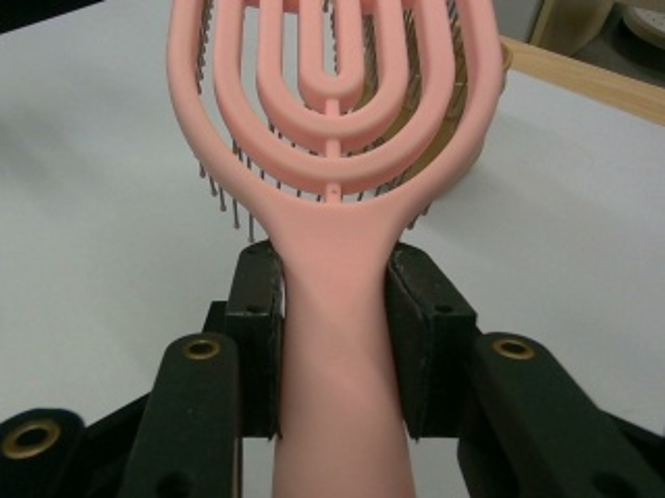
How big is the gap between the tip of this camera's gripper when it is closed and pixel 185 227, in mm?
173

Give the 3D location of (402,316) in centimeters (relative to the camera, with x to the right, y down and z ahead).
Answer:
(1.2, 1.2, 8.2)

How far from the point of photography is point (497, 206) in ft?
0.919

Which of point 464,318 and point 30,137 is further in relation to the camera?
point 30,137

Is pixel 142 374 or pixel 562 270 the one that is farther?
pixel 562 270

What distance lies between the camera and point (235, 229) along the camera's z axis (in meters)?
0.262

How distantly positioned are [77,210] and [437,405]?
266 mm

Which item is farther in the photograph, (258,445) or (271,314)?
(258,445)

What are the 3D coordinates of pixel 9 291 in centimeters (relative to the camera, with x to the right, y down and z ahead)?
(-17.4, 2.3, 22.7)

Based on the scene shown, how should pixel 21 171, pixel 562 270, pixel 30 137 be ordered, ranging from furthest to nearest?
1. pixel 30 137
2. pixel 21 171
3. pixel 562 270

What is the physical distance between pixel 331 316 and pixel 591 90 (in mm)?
414

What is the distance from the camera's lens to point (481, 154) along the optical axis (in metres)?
0.311

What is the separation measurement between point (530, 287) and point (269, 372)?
0.658 feet

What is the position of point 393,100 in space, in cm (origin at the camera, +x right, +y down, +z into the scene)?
(1.2, -3.0, 9.4)

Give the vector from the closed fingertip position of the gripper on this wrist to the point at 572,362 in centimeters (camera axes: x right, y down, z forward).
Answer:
(10.9, 4.5, 10.1)

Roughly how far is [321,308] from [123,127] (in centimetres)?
30.7

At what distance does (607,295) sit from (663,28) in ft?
5.802

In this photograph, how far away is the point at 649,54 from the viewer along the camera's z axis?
1.649 meters

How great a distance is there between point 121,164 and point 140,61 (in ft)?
0.499

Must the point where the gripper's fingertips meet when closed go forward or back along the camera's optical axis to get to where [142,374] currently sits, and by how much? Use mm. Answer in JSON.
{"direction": "forward", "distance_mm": 87}

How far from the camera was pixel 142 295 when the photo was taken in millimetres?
229

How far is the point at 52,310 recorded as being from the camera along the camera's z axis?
221 millimetres

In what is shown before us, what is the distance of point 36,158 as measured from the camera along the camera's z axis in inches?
11.85

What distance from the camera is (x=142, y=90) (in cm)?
36.3

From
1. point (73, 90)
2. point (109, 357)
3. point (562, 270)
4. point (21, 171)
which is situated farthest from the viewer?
point (73, 90)

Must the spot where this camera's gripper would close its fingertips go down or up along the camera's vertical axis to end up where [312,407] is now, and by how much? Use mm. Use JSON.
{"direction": "down", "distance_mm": 21}

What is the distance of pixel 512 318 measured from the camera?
0.228m
